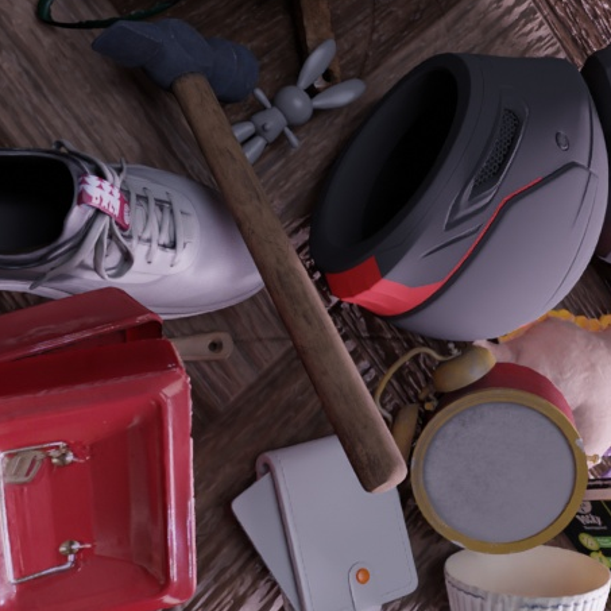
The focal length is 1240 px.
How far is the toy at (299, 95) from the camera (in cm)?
85.1
